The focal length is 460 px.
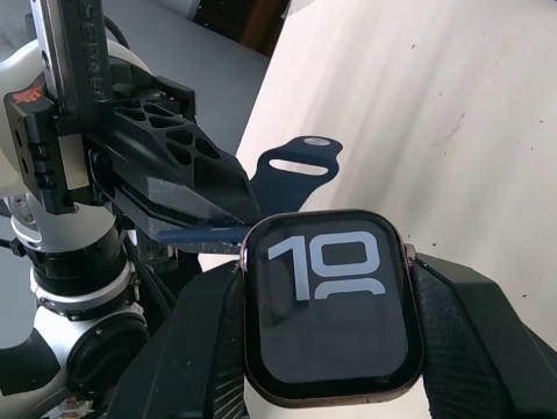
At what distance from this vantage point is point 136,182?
0.424 ft

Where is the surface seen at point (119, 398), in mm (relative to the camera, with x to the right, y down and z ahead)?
(-22, 26, 62)

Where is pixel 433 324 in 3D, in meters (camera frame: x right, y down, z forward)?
(0.029, 0.021, 0.084)

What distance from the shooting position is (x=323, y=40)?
500 millimetres

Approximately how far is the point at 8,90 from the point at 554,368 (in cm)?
18.6

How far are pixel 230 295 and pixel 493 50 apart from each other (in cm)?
20.4

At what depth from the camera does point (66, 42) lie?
0.14 meters

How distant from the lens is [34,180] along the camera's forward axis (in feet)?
0.49

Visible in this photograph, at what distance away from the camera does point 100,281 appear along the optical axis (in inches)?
11.56

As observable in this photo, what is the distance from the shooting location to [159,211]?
12.2 centimetres

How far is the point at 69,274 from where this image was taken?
0.28 meters

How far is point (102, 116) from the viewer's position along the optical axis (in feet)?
0.47

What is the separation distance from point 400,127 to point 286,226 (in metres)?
0.20

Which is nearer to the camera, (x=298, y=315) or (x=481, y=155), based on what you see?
(x=298, y=315)

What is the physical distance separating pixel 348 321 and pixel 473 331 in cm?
2.6

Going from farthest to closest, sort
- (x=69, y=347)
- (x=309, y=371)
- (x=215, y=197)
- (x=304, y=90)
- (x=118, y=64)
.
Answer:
1. (x=304, y=90)
2. (x=69, y=347)
3. (x=118, y=64)
4. (x=215, y=197)
5. (x=309, y=371)

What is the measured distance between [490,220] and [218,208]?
0.12m

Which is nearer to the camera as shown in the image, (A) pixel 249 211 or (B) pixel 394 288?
(B) pixel 394 288

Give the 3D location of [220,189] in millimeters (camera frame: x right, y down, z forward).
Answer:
(-14, -5, 113)

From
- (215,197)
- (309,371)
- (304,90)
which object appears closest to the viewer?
(309,371)

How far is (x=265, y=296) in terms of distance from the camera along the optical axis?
91 millimetres

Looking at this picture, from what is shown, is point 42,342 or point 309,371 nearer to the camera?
point 309,371

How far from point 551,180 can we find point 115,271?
252mm
